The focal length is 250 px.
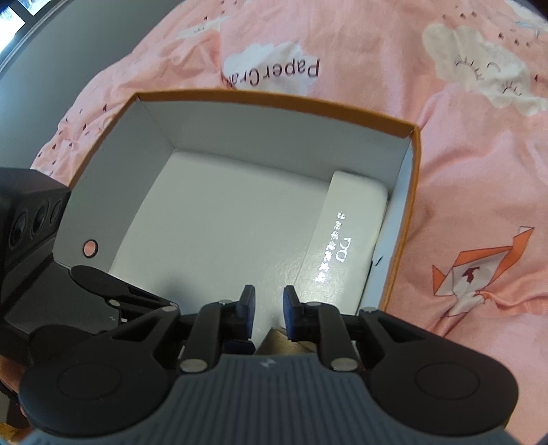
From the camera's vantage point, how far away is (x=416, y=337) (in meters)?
0.065

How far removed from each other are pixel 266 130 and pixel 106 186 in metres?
0.192

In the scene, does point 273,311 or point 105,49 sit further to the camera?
point 105,49

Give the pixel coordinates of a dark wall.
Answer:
(51, 62)

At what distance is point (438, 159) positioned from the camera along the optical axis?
187mm

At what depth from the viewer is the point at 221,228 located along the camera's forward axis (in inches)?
10.96

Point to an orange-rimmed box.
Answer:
(274, 99)

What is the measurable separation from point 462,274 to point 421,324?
1.96 inches

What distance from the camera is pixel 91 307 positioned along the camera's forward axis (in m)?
0.117

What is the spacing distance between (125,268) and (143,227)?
5.7cm

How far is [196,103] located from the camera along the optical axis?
225mm

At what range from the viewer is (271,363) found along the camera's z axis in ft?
0.176

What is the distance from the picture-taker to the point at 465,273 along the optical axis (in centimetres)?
15.2

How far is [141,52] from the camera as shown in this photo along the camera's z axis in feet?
1.448

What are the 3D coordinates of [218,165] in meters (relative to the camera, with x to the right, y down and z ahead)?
(-0.063, -0.083, 0.309)

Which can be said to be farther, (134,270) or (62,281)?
(134,270)

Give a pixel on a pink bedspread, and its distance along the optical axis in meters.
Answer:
(462, 154), 0.175 meters

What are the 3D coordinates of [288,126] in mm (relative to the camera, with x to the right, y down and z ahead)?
(17, -92, 211)

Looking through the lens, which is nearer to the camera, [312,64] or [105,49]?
[312,64]

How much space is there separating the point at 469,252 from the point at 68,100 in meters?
1.582
